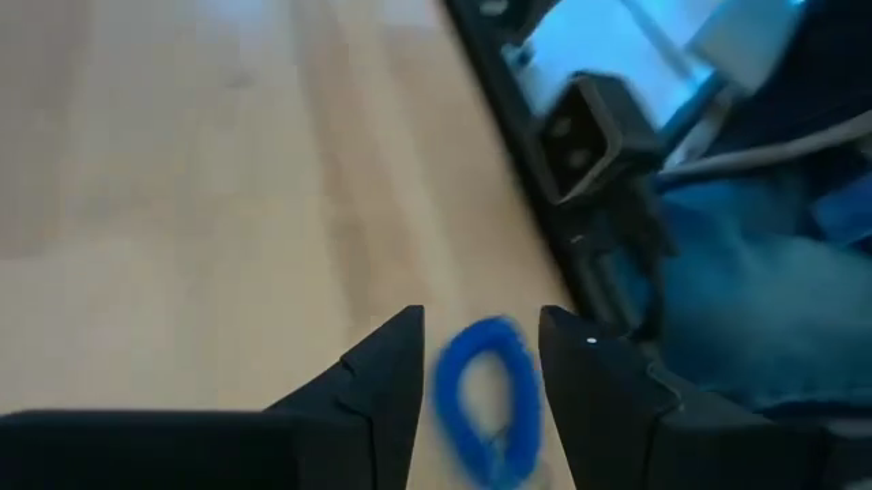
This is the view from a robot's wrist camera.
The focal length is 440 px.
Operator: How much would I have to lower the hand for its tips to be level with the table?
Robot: 6.0 centimeters
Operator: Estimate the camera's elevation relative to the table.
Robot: 15.7 centimeters
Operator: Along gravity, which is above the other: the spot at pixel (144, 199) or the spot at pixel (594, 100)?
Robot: the spot at pixel (594, 100)
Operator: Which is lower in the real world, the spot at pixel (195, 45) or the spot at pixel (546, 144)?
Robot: the spot at pixel (195, 45)
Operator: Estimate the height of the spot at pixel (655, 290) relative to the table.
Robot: 2.3 centimeters
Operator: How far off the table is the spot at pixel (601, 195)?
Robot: 3.1 centimeters
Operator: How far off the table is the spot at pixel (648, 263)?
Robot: 2.9 centimeters
